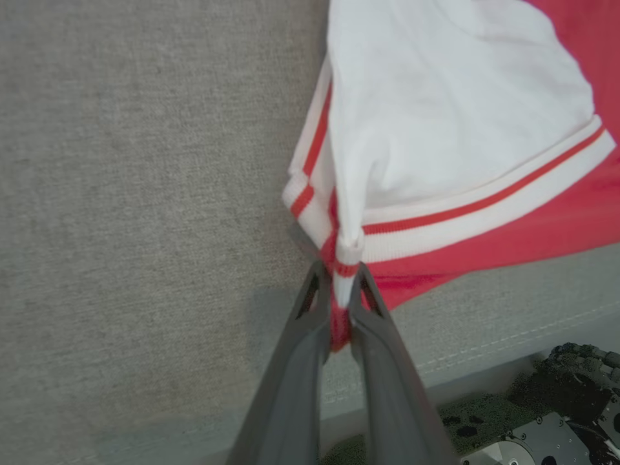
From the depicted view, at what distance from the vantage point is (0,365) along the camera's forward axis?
0.373 feet

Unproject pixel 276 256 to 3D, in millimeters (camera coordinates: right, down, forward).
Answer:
(-13, 10, 130)

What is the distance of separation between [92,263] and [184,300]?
34 millimetres

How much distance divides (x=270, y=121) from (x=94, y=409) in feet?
0.417

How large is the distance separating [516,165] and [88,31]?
0.179 m

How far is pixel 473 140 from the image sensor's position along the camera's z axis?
0.126 metres

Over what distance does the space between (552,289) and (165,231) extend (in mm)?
186

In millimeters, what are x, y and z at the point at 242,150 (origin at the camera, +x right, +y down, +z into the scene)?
(-26, -32, 131)

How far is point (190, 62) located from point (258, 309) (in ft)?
0.329

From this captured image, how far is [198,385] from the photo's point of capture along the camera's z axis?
125 mm

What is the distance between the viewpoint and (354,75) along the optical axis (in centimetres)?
12.2

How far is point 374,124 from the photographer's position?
0.390 feet

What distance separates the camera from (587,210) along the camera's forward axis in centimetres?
14.3

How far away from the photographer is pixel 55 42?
12.4cm

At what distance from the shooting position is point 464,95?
128mm

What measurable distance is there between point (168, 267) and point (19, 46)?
96mm

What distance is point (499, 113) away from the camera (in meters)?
0.130

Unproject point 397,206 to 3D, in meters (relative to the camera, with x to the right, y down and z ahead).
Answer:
(0.034, -0.010, 0.122)
